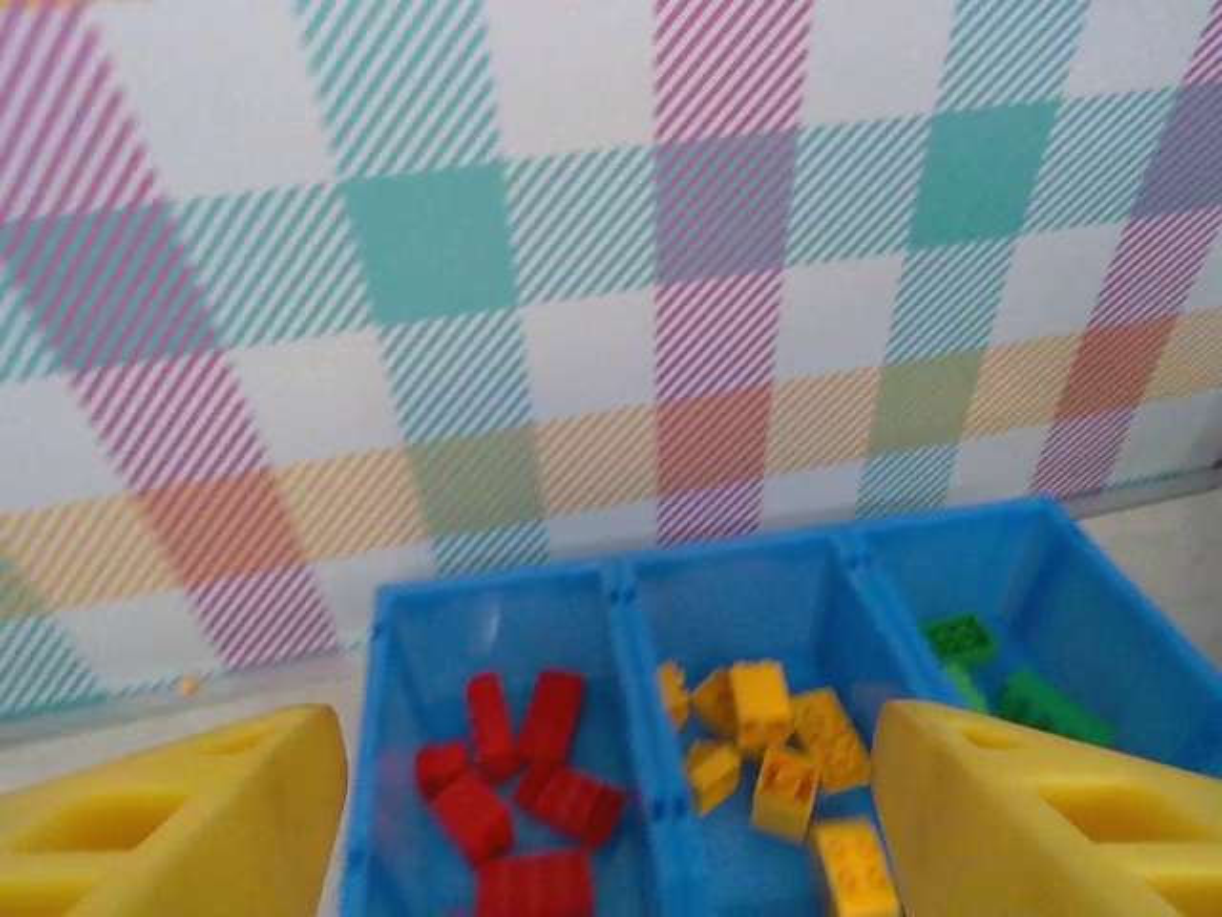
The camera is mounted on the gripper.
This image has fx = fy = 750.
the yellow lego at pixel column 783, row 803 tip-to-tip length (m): 0.050
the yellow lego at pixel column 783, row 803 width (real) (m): 0.033
